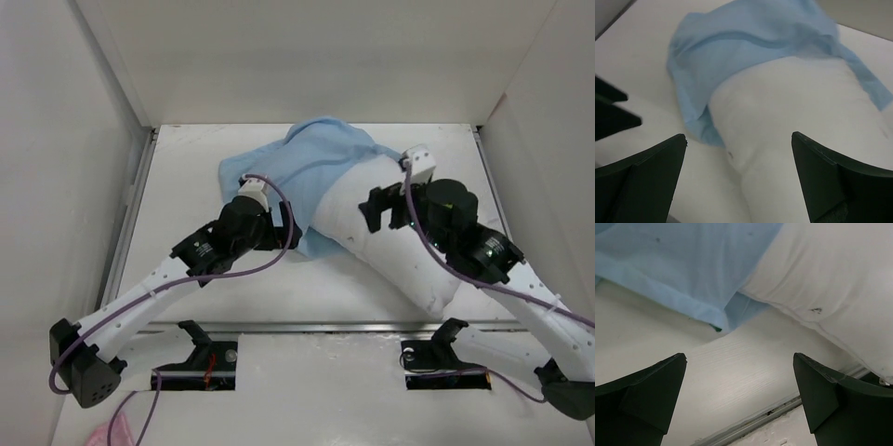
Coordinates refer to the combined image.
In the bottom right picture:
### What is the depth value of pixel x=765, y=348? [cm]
Depth: 38.4 cm.

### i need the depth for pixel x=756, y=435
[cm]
36.6 cm.

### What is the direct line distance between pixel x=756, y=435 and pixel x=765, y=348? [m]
Best guess: 0.177 m.

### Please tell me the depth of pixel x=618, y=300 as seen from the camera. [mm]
Close to 282 mm.

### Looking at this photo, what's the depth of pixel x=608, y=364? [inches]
Approximately 10.8 in.

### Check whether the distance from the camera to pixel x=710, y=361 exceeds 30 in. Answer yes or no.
No

